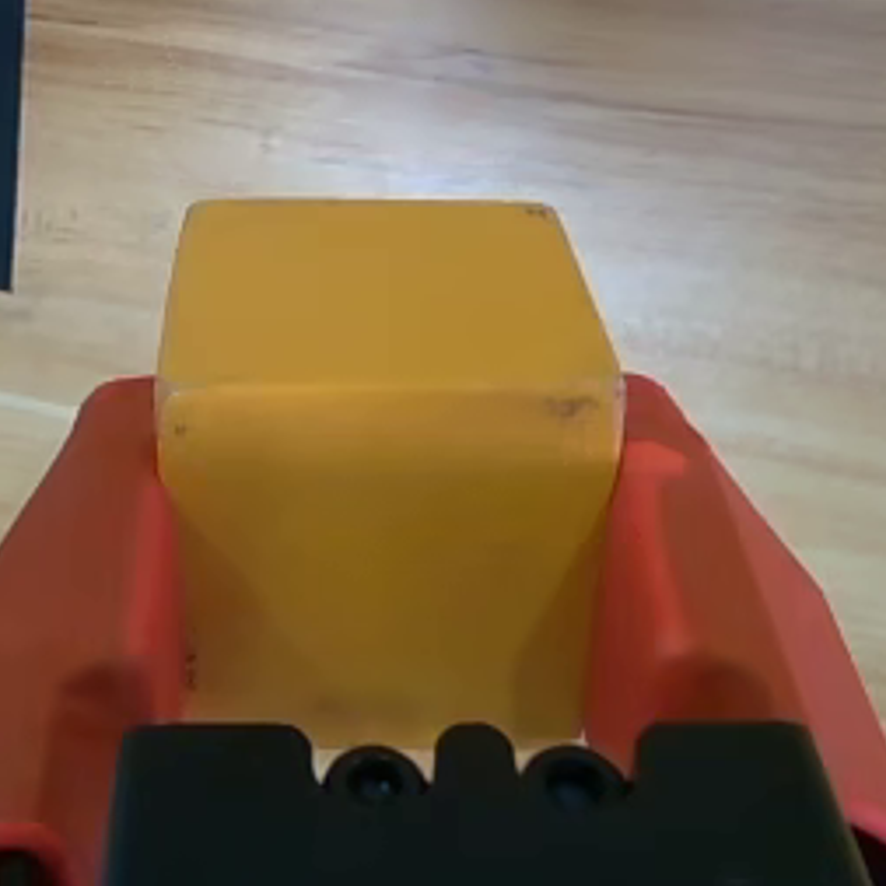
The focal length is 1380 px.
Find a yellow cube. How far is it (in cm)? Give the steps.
Pixel: (383, 379)
Edges: (162, 472), (611, 472)
Size in the image = 611 - 162 = 449 px
Real size: about 4.0 cm
Distance from the camera = focal length * real size / size in the image = 1380 * 4.0 / 449 = 12.3 cm
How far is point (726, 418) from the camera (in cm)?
31.7
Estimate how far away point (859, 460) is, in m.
0.31
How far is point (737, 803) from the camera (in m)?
0.08
